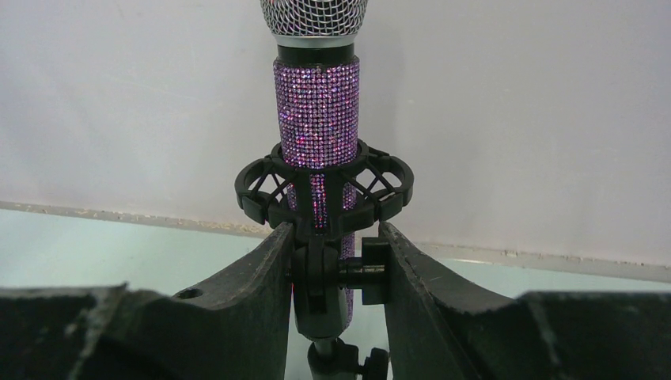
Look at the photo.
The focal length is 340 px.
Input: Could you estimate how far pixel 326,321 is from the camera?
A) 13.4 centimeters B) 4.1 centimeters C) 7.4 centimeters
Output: A)
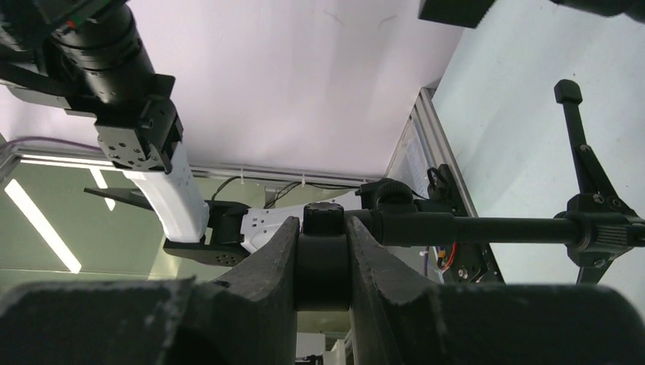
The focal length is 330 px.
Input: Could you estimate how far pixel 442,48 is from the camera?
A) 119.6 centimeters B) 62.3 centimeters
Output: B)
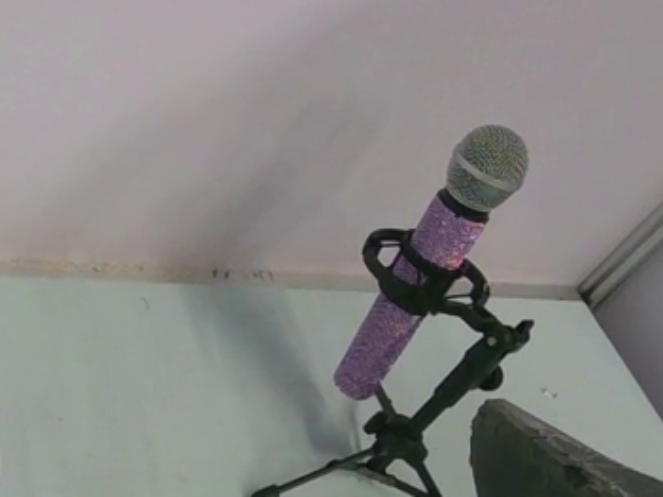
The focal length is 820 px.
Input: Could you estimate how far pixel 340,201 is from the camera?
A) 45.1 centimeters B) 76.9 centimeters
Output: B)
